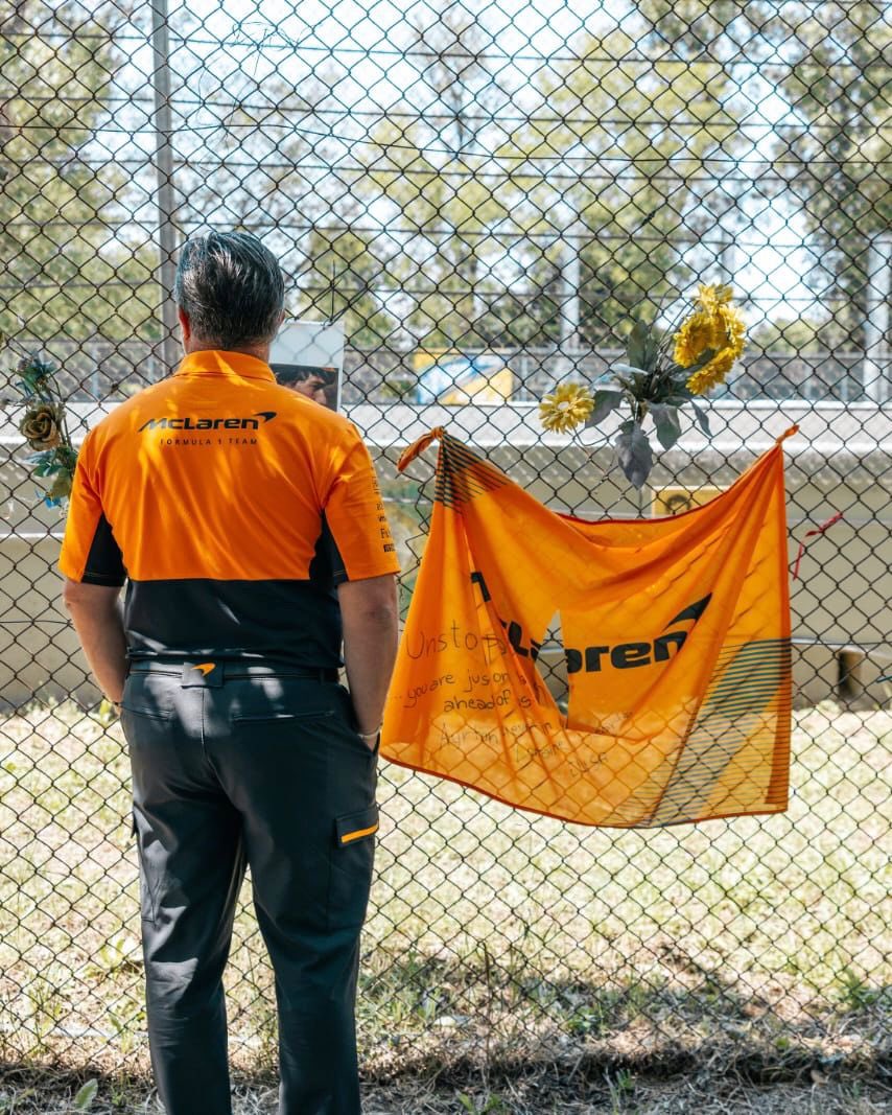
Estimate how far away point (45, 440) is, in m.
2.58
